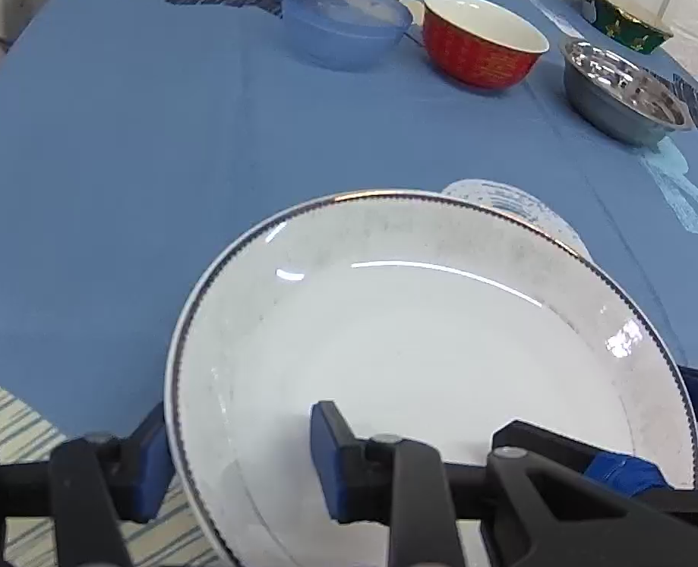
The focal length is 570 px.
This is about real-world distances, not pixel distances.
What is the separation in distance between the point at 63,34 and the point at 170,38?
8.3 centimetres

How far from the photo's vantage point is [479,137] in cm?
38.8

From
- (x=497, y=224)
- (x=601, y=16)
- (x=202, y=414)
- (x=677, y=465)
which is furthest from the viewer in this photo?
(x=601, y=16)

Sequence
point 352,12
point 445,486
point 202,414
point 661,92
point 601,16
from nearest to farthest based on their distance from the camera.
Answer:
point 445,486 → point 202,414 → point 352,12 → point 661,92 → point 601,16

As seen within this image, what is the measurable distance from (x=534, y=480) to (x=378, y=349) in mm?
101

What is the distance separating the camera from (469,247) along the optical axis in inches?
8.47

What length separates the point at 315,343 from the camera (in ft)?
0.598

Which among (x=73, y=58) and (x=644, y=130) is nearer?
(x=73, y=58)

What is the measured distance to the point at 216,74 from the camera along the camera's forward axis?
35.8 cm

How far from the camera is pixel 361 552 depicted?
15.3 cm

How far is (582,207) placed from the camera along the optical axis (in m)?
0.368

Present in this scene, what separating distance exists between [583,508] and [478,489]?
0.020 metres

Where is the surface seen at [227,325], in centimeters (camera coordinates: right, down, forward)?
(-3.6, 1.2, 16.6)

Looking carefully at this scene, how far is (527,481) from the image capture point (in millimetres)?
87

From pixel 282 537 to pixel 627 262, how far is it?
294mm

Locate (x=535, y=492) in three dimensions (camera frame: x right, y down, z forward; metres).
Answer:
(0.030, 0.033, 0.083)

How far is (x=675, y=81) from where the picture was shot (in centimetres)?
69.6

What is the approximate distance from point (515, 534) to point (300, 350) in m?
0.111

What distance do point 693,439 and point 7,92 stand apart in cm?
39.8

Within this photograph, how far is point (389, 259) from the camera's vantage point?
208 mm

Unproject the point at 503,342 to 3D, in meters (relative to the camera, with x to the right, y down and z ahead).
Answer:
(0.057, 0.022, 0.203)

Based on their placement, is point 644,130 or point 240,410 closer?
point 240,410
